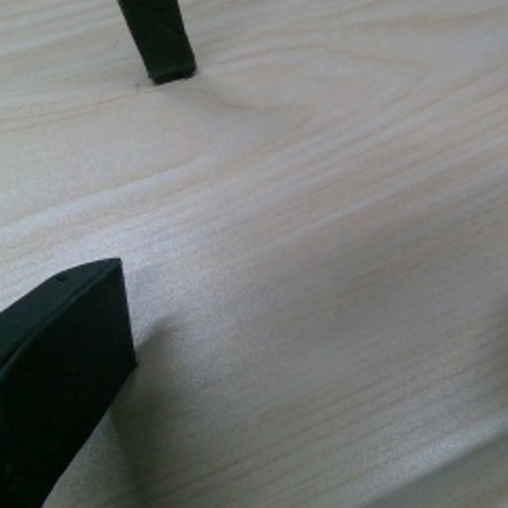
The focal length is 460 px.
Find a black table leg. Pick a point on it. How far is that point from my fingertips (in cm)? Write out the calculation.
Where the fingertips would meet: pixel (350, 284), depth ~ 11.4 cm
Black table leg: pixel (157, 39), depth ~ 12.4 cm
Forward = object depth - fingertip depth = 12.4 - 11.4 = 1.0 cm
Right of the fingertips ~ -5.1 cm
Down from the fingertips ~ -6.6 cm
Straight-line distance = sqrt(forward**2 + right**2 + down**2) = sqrt(1.0**2 + (-5.1)**2 + (-6.6)**2) = 8.4 cm
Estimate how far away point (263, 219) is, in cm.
11.6
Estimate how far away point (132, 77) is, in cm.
13.8
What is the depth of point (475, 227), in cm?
11.6
